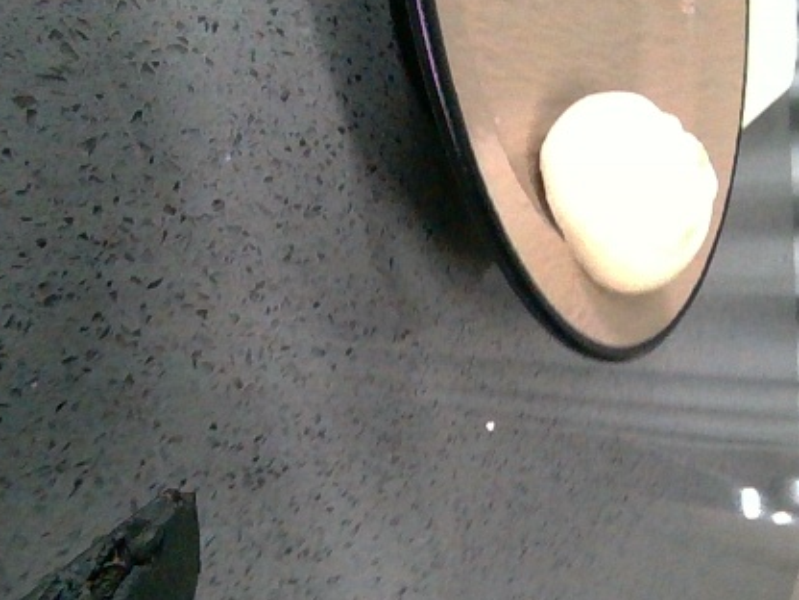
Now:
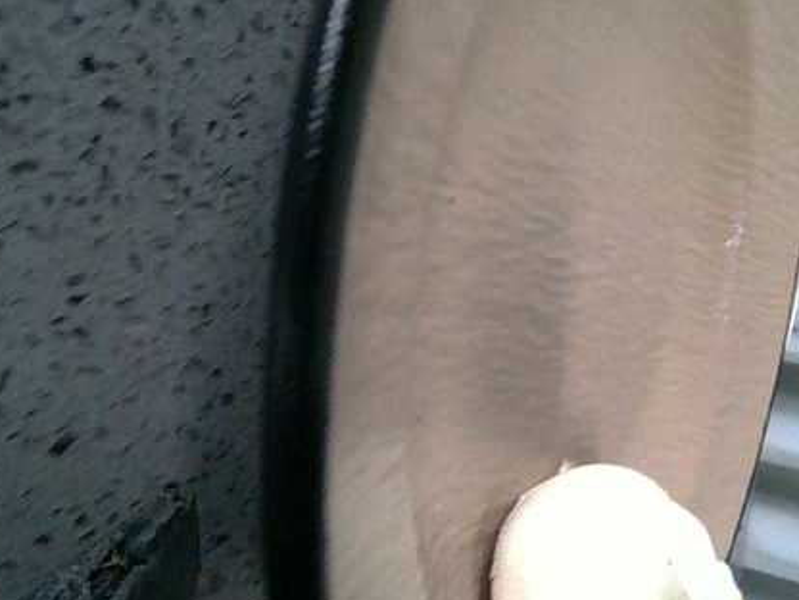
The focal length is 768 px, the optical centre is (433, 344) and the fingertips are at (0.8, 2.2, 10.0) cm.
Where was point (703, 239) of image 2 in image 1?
out of view
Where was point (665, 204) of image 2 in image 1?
out of view
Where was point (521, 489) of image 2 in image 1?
[551, 121]
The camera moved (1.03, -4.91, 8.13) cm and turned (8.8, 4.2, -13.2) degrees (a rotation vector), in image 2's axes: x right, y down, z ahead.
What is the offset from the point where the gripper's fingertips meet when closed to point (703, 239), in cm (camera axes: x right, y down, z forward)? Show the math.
In image 1: out of view, so can't triangulate
Depth ~ 21.6 cm
Right of the camera = (x - centre x) * depth / focal length = (703 - 433) * 21.6 / 768 = 7.6 cm
Down from the camera = (y - centre y) * depth / focal length = (239 - 344) * 21.6 / 768 = -3.0 cm
From the fingertips = (right, down, depth) - fingertips = (7.6, -3.0, 21.6) - (0.8, 2.2, 10.0) = (6.8, -5.2, 11.6) cm
Would the fingertips close on that exact spot? no
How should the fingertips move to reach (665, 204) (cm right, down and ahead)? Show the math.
In image 1: out of view, so can't triangulate
Depth ~ 20.1 cm
Right of the camera = (x - centre x) * depth / focal length = (665 - 433) * 20.1 / 768 = 6.1 cm
Down from the camera = (y - centre y) * depth / focal length = (204 - 344) * 20.1 / 768 = -3.7 cm
From the fingertips = (right, down, depth) - fingertips = (6.1, -3.7, 20.1) - (0.8, 2.2, 10.0) = (5.3, -5.9, 10.1) cm
Would the fingertips close on that exact spot? no
